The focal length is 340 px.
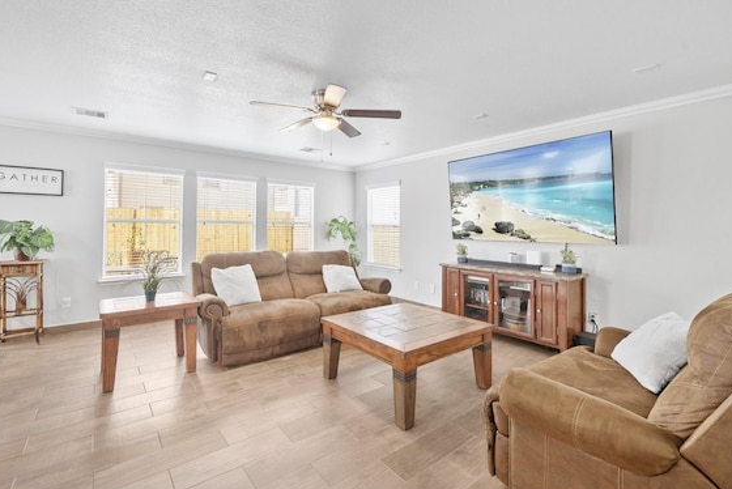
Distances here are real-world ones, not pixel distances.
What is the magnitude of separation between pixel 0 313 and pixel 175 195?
229 cm

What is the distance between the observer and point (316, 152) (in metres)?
5.45

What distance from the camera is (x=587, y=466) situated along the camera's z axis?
1348mm

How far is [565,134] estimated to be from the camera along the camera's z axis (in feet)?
12.8

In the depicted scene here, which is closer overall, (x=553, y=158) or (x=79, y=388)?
(x=79, y=388)

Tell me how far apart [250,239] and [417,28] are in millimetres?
4478

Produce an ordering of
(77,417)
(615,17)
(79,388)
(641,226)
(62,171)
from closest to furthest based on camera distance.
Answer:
(615,17) < (77,417) < (79,388) < (641,226) < (62,171)

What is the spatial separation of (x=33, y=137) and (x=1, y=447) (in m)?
3.67

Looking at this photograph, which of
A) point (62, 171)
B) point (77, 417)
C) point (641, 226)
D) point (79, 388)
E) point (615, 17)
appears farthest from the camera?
point (62, 171)

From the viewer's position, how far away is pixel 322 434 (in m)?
2.18

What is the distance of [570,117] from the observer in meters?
3.69

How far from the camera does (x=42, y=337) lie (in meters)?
3.96

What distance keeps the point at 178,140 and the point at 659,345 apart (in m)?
5.51

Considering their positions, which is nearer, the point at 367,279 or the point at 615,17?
the point at 615,17

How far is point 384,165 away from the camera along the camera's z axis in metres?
6.25

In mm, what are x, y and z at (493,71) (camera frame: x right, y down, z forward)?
(1001, -1366, 2635)

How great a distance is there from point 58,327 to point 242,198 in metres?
2.89

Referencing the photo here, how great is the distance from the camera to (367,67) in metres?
2.55

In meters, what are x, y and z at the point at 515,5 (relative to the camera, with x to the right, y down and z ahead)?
(0.83, -1.33, 1.85)

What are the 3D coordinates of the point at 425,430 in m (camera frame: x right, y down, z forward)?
(0.39, 1.21, 2.24)

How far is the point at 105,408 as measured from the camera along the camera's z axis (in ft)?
8.05

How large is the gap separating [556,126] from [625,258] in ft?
5.40

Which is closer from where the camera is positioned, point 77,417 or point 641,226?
point 77,417
